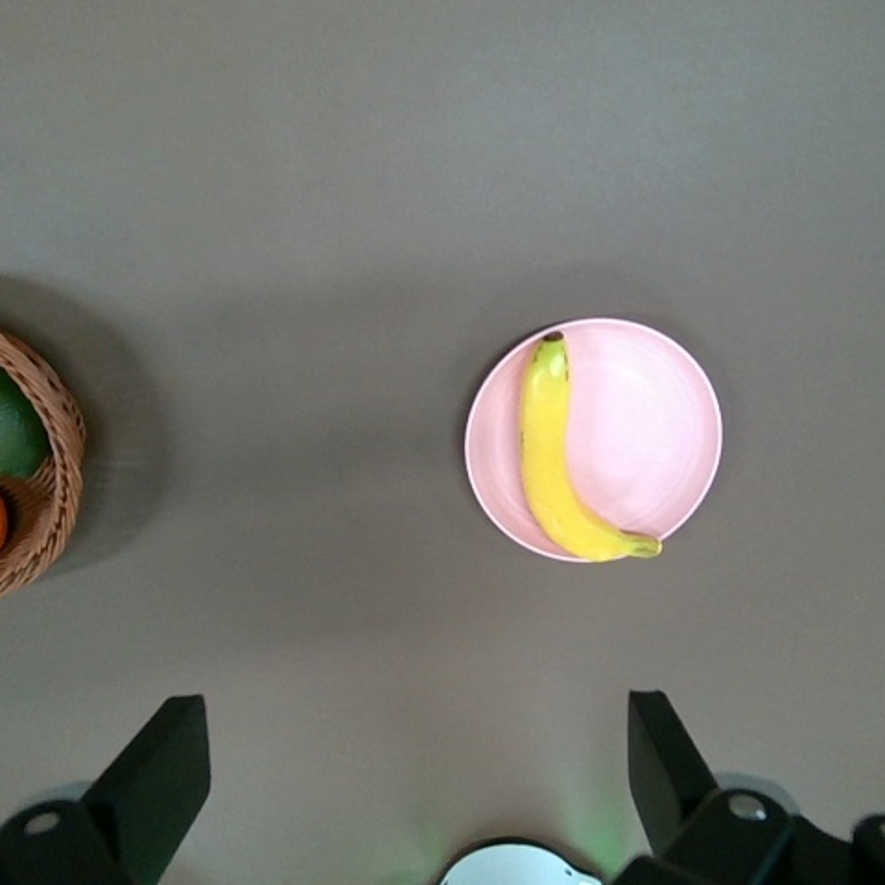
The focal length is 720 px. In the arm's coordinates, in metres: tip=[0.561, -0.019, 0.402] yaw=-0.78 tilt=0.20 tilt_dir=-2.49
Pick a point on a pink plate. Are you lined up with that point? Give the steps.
Pink plate: pixel (653, 436)
Where the gripper would land: (460, 357)
Offset right in the image ≈ 0.153 m
Offset up in the image ≈ -0.064 m
Image right, in the arm's axes = (cos(yaw), sin(yaw)) = (cos(-0.78), sin(-0.78)) = (0.711, -0.703)
Image up, in the arm's axes = (-sin(yaw), cos(yaw)) = (0.703, 0.711)
Move = offset right × image right + offset up × image up = 0.153 × (0.711, -0.703) + (-0.064) × (0.703, 0.711) = (0.064, -0.153) m
New position = tip + move = (0.561, -0.019) + (0.064, -0.153) = (0.625, -0.172) m
Distance to move = √(0.064² + (-0.153)²) = 0.166 m
Lined up (within 0.02 m)? 0.166 ≥ 0.02, so no
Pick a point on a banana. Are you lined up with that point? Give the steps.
Banana: pixel (554, 452)
Where the gripper would land: (460, 357)
Offset right in the image ≈ 0.071 m
Offset up in the image ≈ -0.069 m
Image right, in the arm's axes = (cos(yaw), sin(yaw)) = (cos(-0.78), sin(-0.78)) = (0.711, -0.703)
Image up, in the arm's axes = (-sin(yaw), cos(yaw)) = (0.703, 0.711)
Move = offset right × image right + offset up × image up = 0.071 × (0.711, -0.703) + (-0.069) × (0.703, 0.711) = (0.002, -0.099) m
New position = tip + move = (0.561, -0.019) + (0.002, -0.099) = (0.563, -0.118) m
Distance to move = √(0.002² + (-0.099)²) = 0.099 m
Lined up (within 0.02 m)? 0.099 ≥ 0.02, so no
